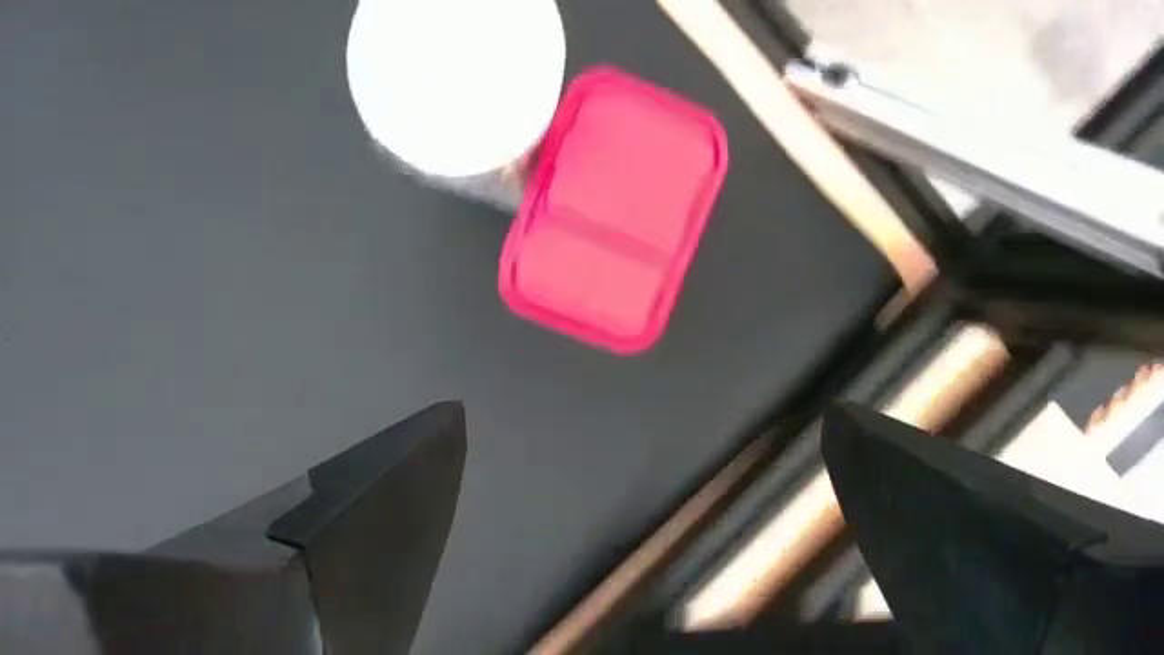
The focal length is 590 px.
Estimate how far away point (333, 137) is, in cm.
22.2
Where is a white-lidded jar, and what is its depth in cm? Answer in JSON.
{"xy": [455, 60], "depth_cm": 12.6}
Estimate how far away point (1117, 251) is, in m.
0.17
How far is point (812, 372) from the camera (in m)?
0.26
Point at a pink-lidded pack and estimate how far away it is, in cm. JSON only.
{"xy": [628, 171], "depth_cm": 15.1}
